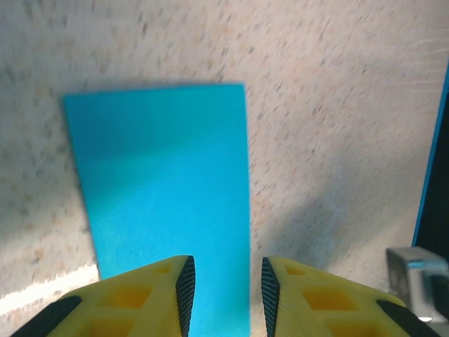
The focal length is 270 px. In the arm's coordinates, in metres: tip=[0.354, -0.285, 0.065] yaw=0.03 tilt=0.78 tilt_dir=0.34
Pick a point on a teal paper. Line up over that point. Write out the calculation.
Teal paper: at (161, 154)
Where the gripper would land: (149, 217)
Gap right in the image ≈ 0.009 m
Gap up in the image ≈ 0.030 m
Image right, in the arm's axes = (cos(yaw), sin(yaw)) = (cos(0.03), sin(0.03)) = (1.000, 0.030)
Image up, in the arm's axes = (-sin(yaw), cos(yaw)) = (-0.030, 1.000)
Move = gap right × image right + gap up × image up = 0.009 × (1.000, 0.030) + 0.030 × (-0.030, 1.000) = (0.008, 0.030) m
Target = tip + move = (0.354, -0.285) + (0.008, 0.030) = (0.362, -0.255) m
Distance to move = √(0.008² + 0.030²) = 0.031 m
Already lined up (within 0.02 m)? 0.031 ≥ 0.02, so no
